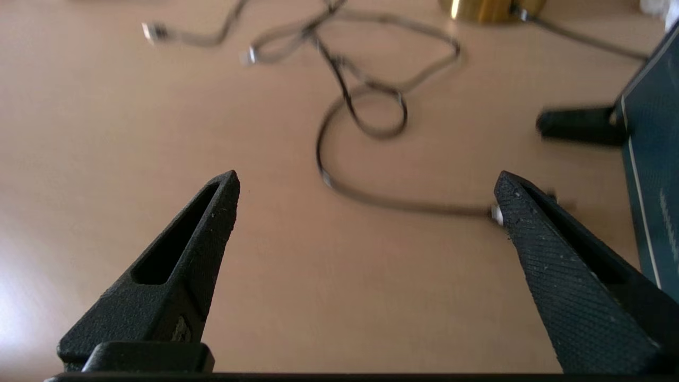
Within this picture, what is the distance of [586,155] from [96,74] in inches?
20.12

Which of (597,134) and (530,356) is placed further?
(597,134)

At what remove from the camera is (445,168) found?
280 mm

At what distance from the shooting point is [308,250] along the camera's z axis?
0.250m

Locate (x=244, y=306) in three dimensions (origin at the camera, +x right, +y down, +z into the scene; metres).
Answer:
(-0.063, 0.078, 0.231)

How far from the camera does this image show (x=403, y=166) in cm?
28.6

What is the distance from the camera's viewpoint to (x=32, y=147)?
0.338 m

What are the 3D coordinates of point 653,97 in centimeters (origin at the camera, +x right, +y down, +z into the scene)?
(23.3, -6.9, 25.0)

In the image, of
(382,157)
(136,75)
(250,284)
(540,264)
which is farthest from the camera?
(136,75)

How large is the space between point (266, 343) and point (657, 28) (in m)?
0.475

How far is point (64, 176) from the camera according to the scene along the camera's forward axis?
0.311 metres

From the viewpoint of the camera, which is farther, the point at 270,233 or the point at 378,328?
the point at 270,233

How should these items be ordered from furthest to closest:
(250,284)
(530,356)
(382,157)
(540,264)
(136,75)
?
(136,75) → (382,157) → (250,284) → (530,356) → (540,264)

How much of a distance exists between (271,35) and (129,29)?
201 millimetres

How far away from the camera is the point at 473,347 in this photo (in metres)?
0.203

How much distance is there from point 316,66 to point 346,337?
0.903 ft

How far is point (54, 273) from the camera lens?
0.257m

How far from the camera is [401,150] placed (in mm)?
295

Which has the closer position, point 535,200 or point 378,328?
point 535,200

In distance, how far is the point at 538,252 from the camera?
0.093 meters

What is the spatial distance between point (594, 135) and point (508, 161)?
7.1 cm

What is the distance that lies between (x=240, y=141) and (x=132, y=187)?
100 millimetres

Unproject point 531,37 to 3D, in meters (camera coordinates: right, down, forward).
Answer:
(0.207, -0.164, 0.363)
